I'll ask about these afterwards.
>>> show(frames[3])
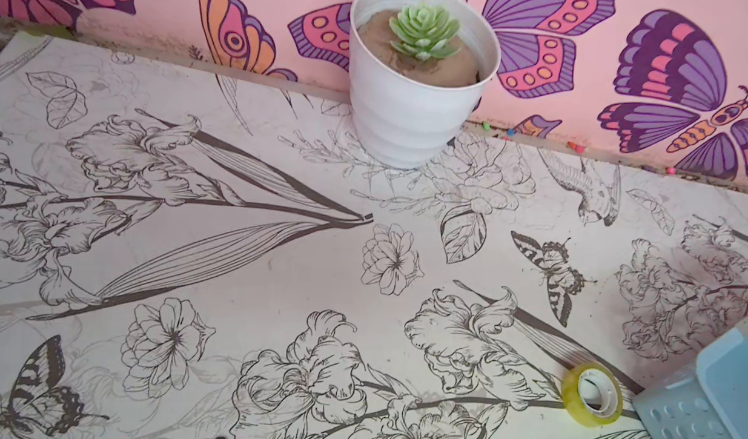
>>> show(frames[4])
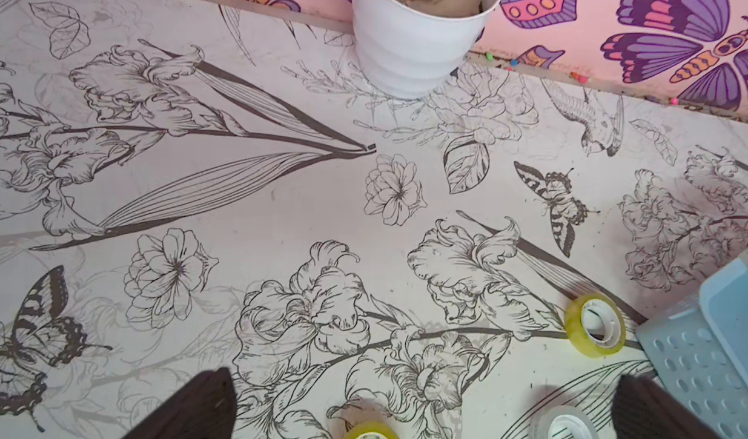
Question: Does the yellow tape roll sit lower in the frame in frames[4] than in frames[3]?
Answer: No.

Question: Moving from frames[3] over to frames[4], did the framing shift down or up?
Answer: Down.

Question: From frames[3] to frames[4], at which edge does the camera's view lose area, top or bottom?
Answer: Top.

